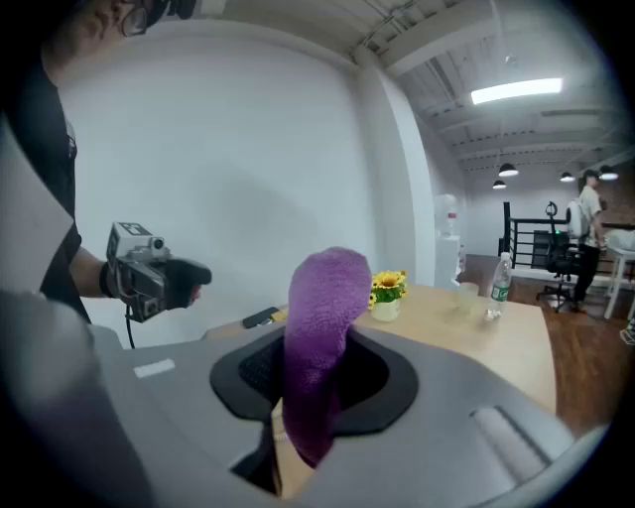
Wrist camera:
Q1. What's the range from the camera to the spot at pixel column 375, row 317 (m)? A rough figure will do.
A1. approx. 0.52m

Q2. Tell me the distance from the viewpoint to the purple cloth at column 322, row 326. Give it in m. A rough figure will do.
A2. approx. 0.07m

Q3. Is the spot at pixel column 224, row 313 nearer to the camera than the spot at pixel column 303, row 363, or the other way round?
A3. the spot at pixel column 303, row 363

Q4. Is it the case that the spot at pixel column 228, row 210 is closer to the camera than the spot at pixel column 336, row 161?
A4. yes

